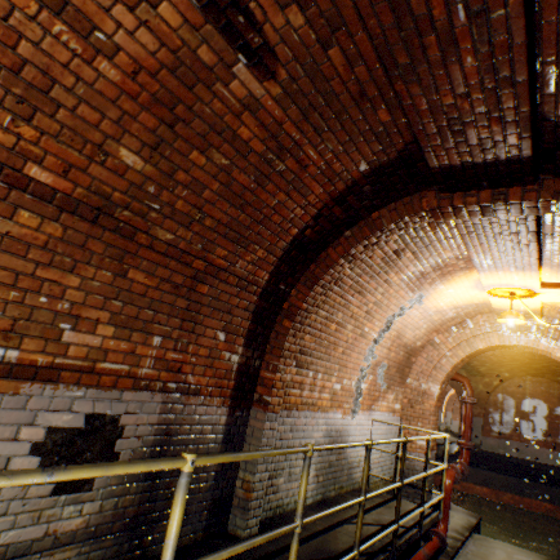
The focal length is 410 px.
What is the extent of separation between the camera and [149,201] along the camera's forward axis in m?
3.07

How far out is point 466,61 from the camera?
101 inches

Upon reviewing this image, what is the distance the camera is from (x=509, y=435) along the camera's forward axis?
68.1ft

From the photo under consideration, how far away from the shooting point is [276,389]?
469 centimetres

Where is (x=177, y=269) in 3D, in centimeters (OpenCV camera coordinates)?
(-87, -9, 352)

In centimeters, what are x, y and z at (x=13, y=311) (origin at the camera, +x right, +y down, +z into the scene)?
(-165, 20, 257)

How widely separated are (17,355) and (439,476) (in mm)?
21651

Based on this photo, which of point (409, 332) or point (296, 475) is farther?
point (409, 332)

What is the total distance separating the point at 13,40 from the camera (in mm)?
2103

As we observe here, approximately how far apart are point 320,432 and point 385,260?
2740 millimetres

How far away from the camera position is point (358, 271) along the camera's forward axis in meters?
5.51

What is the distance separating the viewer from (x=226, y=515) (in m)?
4.39

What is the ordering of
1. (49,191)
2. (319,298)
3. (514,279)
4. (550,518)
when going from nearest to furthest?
(49,191) → (319,298) → (514,279) → (550,518)

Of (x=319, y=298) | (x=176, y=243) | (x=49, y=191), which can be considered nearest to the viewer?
(x=49, y=191)

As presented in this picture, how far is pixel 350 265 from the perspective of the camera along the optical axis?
529 cm

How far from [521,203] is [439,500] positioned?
210 inches

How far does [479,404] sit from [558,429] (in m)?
3.53

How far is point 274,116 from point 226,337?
7.15ft

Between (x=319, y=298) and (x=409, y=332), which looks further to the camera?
(x=409, y=332)

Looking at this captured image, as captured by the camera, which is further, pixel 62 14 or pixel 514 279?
pixel 514 279

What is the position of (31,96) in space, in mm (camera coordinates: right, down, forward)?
(-1356, -1004, 2282)

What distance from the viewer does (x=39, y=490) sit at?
2730 mm

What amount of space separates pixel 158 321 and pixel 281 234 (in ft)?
4.92
